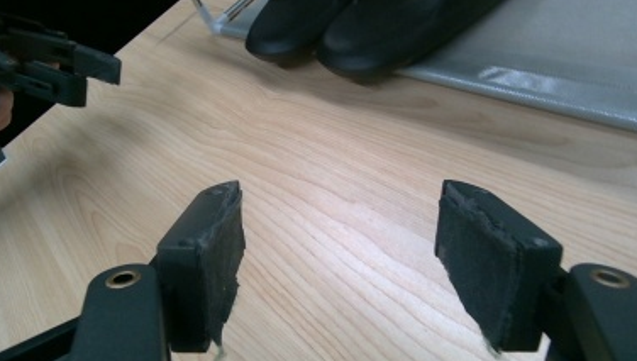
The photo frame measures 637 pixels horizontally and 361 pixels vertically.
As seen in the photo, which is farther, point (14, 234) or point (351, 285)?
point (14, 234)

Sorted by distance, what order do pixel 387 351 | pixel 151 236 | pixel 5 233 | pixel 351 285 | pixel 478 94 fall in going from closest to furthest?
pixel 387 351, pixel 351 285, pixel 478 94, pixel 151 236, pixel 5 233

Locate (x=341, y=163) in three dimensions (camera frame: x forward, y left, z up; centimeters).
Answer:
(26.1, -1.6, 1.2)

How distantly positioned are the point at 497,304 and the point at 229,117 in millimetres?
300

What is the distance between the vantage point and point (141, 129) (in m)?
0.379

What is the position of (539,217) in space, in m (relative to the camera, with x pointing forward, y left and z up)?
(0.194, -0.115, -0.020)

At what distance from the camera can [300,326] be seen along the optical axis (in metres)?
0.202

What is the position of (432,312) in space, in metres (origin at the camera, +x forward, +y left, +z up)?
(0.184, -0.057, -0.066)

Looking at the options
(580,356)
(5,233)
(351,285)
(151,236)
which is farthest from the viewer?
(5,233)

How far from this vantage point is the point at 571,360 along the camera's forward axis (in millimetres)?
64

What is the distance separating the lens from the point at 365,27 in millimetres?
282

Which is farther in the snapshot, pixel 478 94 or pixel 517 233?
pixel 478 94

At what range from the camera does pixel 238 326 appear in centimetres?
21.5

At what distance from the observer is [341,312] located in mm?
199

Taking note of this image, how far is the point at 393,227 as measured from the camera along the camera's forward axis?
0.716 feet

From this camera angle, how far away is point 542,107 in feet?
0.758

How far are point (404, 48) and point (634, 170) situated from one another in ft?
0.496

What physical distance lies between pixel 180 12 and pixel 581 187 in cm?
52.8

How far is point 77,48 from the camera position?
315mm

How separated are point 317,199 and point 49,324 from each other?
220mm

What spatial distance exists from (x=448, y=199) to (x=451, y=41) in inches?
9.27

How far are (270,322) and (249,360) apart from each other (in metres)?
0.022

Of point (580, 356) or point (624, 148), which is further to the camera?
point (624, 148)
